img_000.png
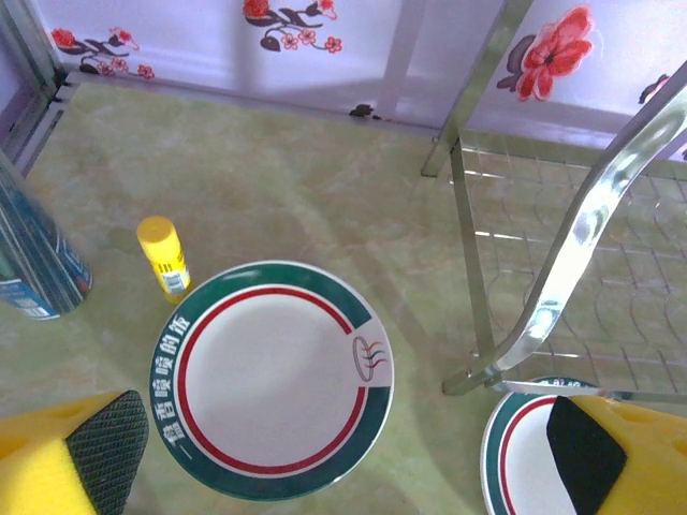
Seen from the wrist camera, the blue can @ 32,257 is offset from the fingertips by 231 mm left.
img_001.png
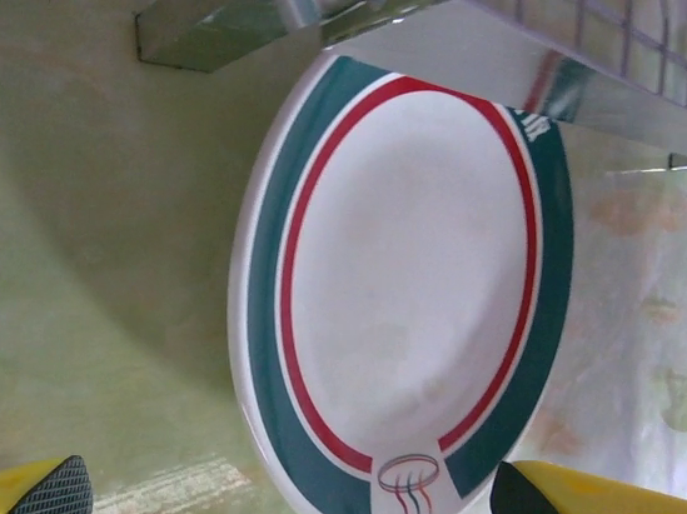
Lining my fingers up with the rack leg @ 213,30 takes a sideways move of 16 mm left.
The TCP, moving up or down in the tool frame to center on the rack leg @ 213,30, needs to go 72 mm up.
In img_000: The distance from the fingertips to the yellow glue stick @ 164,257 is 263 mm.
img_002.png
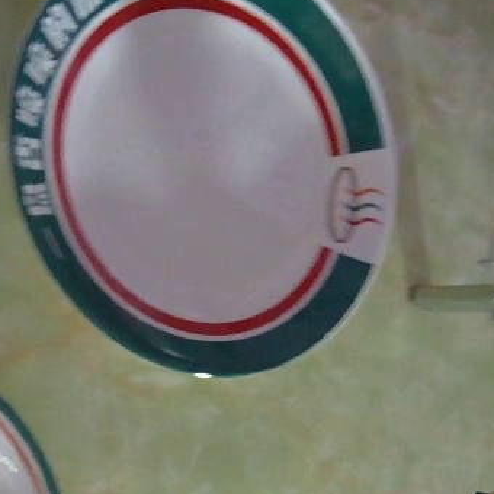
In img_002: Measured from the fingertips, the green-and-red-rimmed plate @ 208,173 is 202 mm away.
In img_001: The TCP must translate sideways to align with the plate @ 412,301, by 43 mm right.
